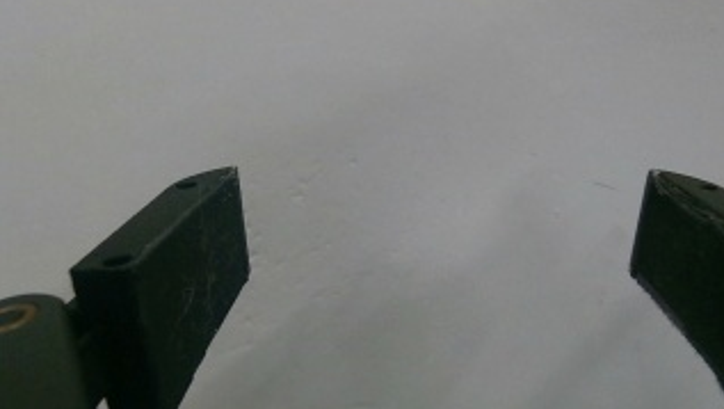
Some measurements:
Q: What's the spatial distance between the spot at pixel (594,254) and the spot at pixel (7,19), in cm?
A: around 22.2 centimeters
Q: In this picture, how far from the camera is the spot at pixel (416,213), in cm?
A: around 14.7 centimeters
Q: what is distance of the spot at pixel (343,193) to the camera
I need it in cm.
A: around 15.2 centimeters
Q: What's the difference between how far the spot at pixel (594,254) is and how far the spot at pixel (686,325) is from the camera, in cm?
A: around 5.6 centimeters
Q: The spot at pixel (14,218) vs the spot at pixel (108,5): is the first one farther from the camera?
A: nope
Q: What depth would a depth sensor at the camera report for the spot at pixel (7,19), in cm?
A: around 19.6 centimeters
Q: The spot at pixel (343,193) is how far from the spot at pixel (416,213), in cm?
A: around 2.3 centimeters
